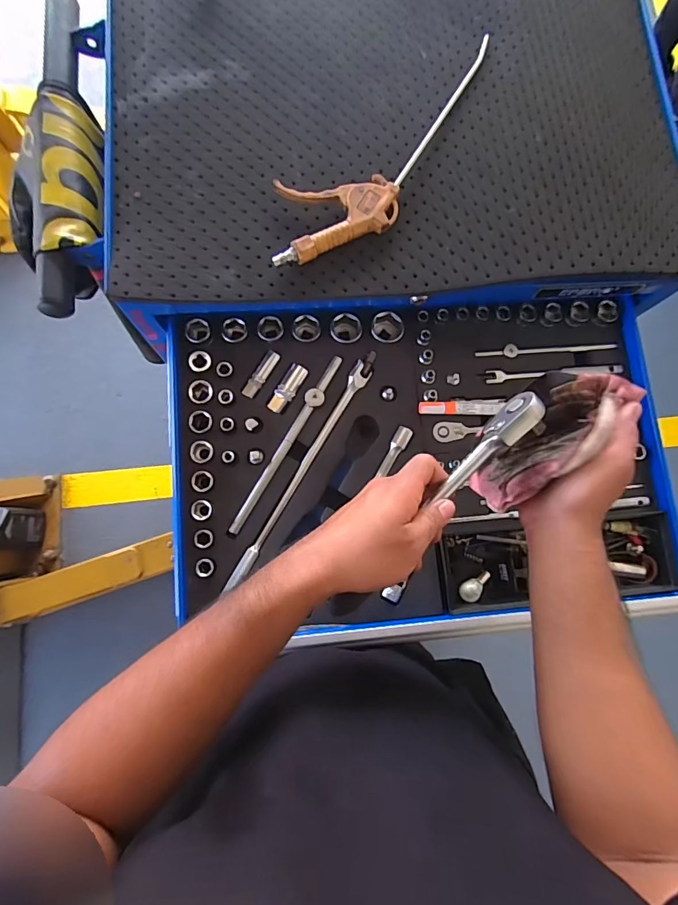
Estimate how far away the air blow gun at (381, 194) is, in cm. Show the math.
Edges: (488, 34), (275, 267)
Actual size ≈ 35.9 cm
Size in the image = √((488 − 275)² + (267 − 34)²) = 316 px
Focal length ≈ 440 px
Depth = focal length × actual size / size in the image = 440 × 35.9 / 316 = 50.0 cm
